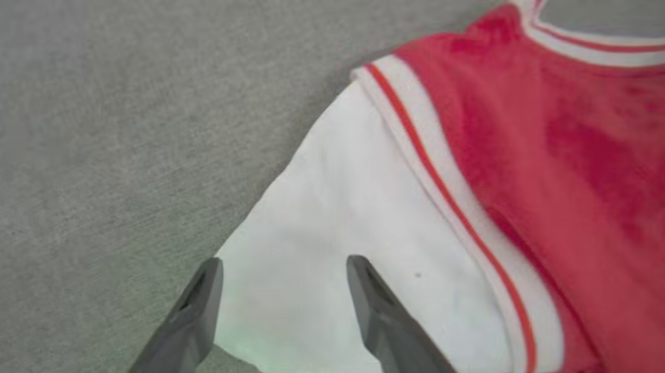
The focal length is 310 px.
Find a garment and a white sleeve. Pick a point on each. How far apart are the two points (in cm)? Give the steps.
Garment: pixel (537, 112), depth ≈ 13.5 cm
White sleeve: pixel (346, 206), depth ≈ 12.2 cm
Difference in the image plane ≈ 9.9 cm
Depth difference = 13.5 − 12.2 = 1.3 cm
Total distance = √(difference in the image plane² + depth difference²) = √(9.9² + 1.3²) = 10.0 cm
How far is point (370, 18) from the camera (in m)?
0.153
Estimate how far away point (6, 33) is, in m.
0.148
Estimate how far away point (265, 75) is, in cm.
14.7
